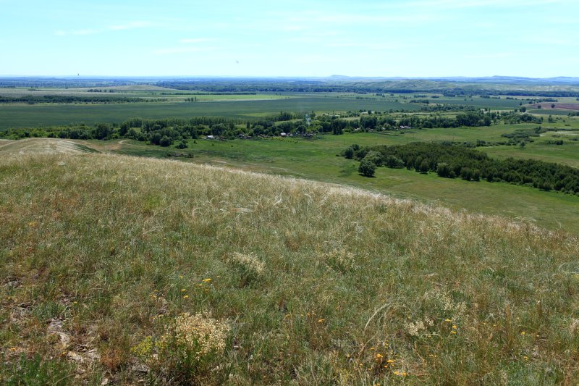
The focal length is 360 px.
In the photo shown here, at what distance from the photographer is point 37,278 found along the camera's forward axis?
5.26 metres

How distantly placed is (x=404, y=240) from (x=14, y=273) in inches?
277

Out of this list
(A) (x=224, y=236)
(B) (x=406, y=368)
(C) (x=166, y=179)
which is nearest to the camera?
(B) (x=406, y=368)

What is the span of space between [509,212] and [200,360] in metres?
45.0

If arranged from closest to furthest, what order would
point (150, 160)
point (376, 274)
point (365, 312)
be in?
1. point (365, 312)
2. point (376, 274)
3. point (150, 160)

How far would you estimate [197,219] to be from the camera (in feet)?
26.2

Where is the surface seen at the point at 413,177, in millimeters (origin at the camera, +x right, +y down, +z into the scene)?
(21673, -2654, 62875)

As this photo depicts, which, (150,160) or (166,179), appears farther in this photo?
(150,160)

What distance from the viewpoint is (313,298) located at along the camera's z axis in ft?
17.4

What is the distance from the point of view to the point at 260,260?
6508 millimetres

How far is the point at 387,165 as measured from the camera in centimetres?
7312

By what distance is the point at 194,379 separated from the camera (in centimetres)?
369

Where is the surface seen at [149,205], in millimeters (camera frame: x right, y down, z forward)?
(-3318, 292, 8531)

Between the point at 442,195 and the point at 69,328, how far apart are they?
52294 millimetres

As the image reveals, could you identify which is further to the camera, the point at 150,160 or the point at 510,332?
the point at 150,160

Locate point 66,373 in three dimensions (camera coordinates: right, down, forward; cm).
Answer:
(-220, 178, 355)

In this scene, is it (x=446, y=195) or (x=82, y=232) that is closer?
(x=82, y=232)

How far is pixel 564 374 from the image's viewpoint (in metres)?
3.77

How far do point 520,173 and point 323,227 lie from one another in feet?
218

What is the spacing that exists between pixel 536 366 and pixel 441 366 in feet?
3.43

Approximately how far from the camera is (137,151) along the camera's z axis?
2763 inches

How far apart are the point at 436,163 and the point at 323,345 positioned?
71.9 meters

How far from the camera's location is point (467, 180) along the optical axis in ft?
203
